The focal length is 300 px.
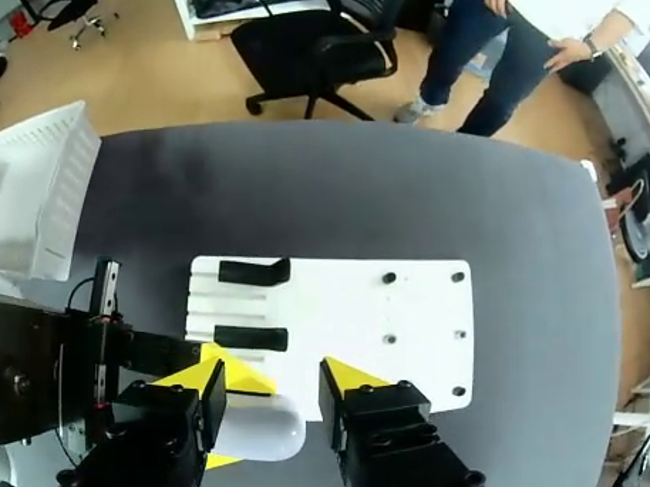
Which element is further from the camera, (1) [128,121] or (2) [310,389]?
(1) [128,121]

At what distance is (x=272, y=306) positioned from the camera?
0.922 ft

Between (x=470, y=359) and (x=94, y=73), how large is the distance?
239.5 cm

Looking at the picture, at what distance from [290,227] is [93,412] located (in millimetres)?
251

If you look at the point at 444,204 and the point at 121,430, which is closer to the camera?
the point at 121,430

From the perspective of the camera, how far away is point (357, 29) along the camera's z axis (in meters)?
0.975

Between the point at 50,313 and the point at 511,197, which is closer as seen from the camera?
the point at 50,313

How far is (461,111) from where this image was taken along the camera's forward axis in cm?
143.3

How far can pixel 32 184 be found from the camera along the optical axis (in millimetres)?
305

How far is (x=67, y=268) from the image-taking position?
27.2cm

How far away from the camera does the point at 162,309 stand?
0.907 ft

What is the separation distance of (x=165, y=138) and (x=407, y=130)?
320 mm

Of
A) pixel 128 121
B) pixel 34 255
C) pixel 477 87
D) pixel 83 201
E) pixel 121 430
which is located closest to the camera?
pixel 121 430

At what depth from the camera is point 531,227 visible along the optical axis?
1.130 ft

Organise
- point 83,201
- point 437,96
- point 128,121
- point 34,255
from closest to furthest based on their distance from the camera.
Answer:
1. point 34,255
2. point 83,201
3. point 437,96
4. point 128,121

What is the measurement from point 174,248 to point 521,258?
16.47 inches

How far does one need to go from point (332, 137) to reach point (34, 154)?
19.53 inches

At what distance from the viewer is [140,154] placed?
1.091 feet

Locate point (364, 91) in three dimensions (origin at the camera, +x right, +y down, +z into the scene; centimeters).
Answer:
(22.3, -76.8, 139.4)

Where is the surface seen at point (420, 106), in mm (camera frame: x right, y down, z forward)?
(458, -632, 1251)

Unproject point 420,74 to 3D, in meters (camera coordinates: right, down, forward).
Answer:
(0.583, -0.970, 1.495)

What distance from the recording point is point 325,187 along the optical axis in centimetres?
33.3

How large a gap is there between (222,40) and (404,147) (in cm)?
172.5
